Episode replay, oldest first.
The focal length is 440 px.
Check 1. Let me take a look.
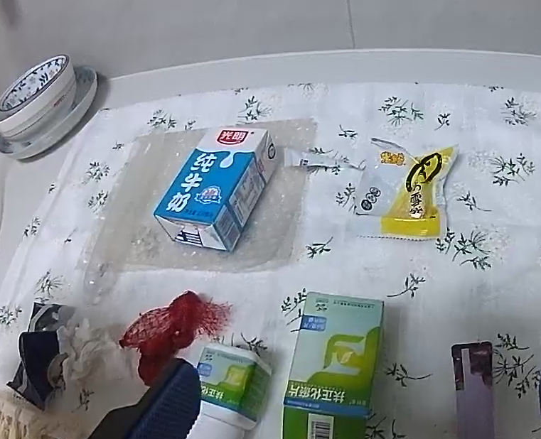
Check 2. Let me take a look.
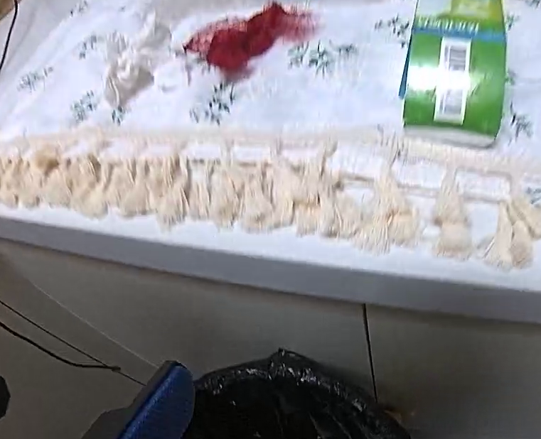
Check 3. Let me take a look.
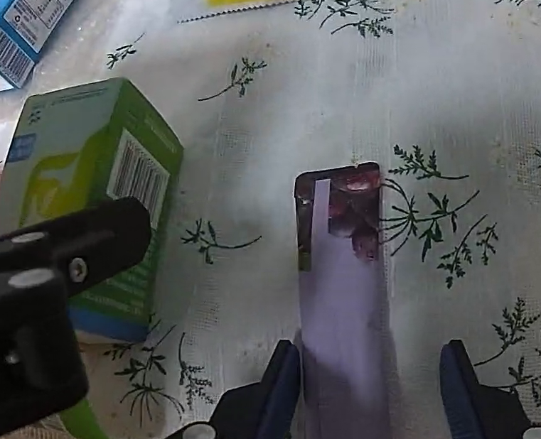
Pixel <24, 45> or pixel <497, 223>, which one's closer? pixel <497, 223>
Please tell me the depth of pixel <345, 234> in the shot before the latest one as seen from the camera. 20 cm
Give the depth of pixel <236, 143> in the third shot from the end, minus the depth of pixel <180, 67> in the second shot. 9 cm
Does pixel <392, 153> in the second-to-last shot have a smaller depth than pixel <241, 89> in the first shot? yes
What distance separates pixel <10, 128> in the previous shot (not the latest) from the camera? 32 cm
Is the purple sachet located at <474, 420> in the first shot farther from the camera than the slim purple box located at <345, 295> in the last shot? yes
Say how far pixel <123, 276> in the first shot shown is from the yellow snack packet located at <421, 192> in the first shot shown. 27 cm
